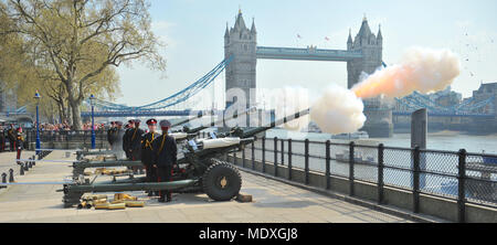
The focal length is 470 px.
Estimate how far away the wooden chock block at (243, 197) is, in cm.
924.2
